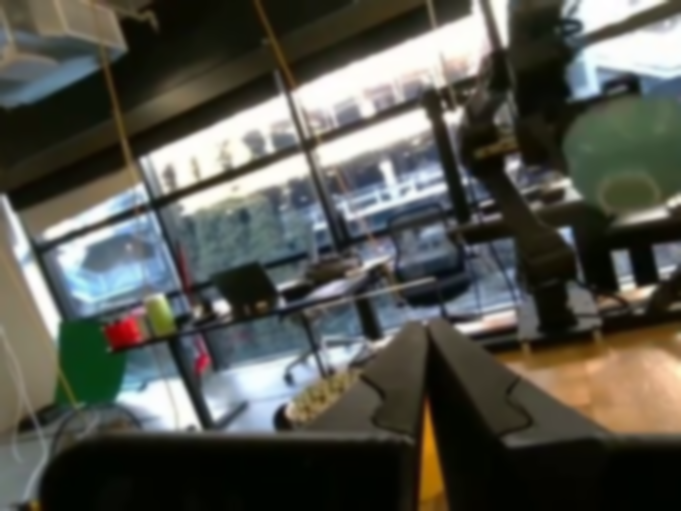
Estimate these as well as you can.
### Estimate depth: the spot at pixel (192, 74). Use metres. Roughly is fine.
That's 3.3 m.

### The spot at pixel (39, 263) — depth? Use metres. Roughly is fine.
It's 4.3 m away.

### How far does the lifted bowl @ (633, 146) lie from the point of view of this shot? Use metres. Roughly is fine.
Approximately 0.4 m.

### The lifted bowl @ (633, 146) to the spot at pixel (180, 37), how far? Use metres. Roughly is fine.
Somewhere around 3.5 m.

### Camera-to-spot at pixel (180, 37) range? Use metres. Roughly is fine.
Approximately 3.3 m.

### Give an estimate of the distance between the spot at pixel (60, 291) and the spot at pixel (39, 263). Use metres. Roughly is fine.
Estimated: 0.3 m.

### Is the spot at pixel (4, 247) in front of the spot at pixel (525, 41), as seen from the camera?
No.

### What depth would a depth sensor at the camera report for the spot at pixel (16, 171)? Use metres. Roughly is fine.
It's roughly 3.9 m from the lens.

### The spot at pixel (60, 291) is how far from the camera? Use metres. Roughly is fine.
Approximately 4.3 m.

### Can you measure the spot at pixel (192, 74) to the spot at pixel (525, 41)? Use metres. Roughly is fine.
I get 3.2 m.

